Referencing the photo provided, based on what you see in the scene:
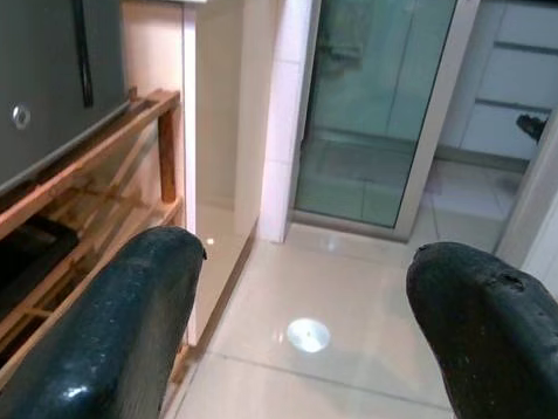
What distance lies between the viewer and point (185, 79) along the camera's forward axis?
64.8 centimetres

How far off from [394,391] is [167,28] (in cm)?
80.0

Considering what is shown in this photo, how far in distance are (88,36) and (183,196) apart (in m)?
0.322

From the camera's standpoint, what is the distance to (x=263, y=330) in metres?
1.077

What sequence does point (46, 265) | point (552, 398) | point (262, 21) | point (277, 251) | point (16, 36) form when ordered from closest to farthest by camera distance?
point (552, 398)
point (16, 36)
point (46, 265)
point (262, 21)
point (277, 251)

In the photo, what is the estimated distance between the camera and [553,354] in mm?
62

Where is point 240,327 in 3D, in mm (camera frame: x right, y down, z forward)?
(-90, 269, 1081)

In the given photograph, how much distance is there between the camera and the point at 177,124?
0.681 metres

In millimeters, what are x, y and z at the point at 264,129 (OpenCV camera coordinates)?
(-36, -194, 1144)

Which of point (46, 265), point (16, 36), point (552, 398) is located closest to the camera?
point (552, 398)

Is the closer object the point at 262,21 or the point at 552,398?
the point at 552,398

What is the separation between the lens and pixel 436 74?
3.935 feet

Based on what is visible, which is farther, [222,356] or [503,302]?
[222,356]

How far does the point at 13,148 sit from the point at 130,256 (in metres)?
0.376

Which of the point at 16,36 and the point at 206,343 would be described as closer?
the point at 16,36

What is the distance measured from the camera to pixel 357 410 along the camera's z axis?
0.926 m

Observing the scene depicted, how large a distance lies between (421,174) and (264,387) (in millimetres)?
733

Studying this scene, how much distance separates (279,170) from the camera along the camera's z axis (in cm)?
124.8

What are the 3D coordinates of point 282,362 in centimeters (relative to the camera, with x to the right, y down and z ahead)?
(0.6, 32.4, 100.5)

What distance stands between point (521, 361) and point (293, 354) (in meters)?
1.004

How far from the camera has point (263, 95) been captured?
106.1 centimetres

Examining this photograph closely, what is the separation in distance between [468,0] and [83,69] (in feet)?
3.138

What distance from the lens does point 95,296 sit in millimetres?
67
